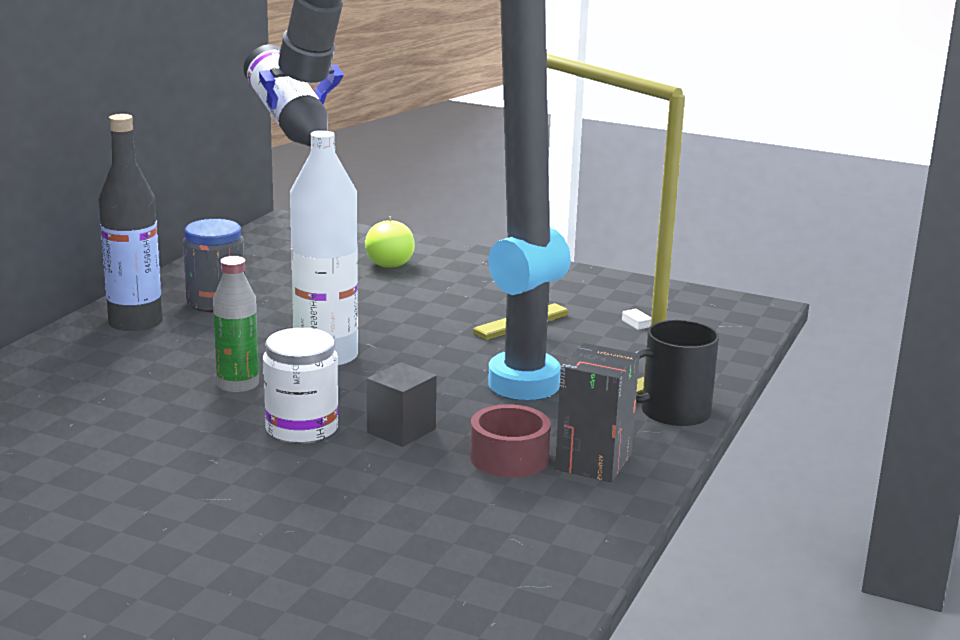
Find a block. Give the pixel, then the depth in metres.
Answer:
(401,404), 1.639 metres

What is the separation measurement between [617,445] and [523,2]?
531 mm

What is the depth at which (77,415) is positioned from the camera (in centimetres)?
171.2

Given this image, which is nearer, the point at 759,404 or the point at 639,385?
the point at 639,385

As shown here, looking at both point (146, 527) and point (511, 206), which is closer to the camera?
point (146, 527)

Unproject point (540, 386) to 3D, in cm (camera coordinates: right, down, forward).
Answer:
(7.8, 8.6, 177.8)

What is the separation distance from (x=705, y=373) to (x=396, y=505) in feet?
1.44

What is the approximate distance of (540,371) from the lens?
1.79 meters

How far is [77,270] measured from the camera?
79.98 inches

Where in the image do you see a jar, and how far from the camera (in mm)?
(207, 257), 1992 mm

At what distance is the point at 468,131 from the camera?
621.9 centimetres

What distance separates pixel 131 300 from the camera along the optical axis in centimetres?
194.1

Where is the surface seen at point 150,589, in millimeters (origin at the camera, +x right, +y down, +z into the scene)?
(-327, 267, 1368)

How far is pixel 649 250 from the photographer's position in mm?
4807

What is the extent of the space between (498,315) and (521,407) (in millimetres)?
409

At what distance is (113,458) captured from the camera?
1613 mm

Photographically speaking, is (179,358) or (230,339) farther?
(179,358)

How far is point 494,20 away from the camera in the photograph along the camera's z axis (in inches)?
271.11

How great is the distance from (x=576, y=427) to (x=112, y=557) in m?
0.53
